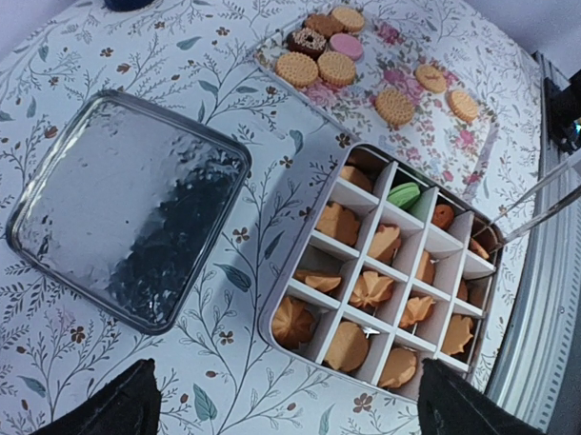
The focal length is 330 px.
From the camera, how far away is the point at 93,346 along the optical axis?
218 mm

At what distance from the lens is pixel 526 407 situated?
0.276 m

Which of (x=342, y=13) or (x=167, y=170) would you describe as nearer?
(x=167, y=170)

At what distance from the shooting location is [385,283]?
0.245 metres

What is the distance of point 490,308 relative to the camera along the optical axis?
24.4cm

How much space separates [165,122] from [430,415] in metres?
0.306

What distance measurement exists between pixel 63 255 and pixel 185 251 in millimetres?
112

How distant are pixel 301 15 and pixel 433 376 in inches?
17.33

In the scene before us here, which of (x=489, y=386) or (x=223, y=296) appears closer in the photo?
(x=223, y=296)

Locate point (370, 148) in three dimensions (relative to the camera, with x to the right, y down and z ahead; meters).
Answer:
(0.068, -0.060, 0.269)

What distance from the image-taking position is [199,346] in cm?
23.9

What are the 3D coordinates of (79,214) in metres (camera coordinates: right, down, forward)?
(-0.187, -0.003, 0.246)

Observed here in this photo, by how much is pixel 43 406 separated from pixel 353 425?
27.3 cm

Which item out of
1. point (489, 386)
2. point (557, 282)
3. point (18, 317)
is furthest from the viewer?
point (557, 282)

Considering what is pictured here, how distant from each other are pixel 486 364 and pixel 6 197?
52.4 cm

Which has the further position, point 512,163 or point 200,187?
point 512,163

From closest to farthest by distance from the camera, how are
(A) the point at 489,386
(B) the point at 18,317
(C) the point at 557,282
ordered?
1. (B) the point at 18,317
2. (A) the point at 489,386
3. (C) the point at 557,282

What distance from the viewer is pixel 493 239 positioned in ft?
0.901

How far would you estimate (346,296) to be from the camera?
0.224 m

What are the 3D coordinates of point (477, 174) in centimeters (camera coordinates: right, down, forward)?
(22.5, -5.1, 34.4)

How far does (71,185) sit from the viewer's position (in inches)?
9.90

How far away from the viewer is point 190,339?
0.784 feet

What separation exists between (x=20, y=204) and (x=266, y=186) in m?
0.241
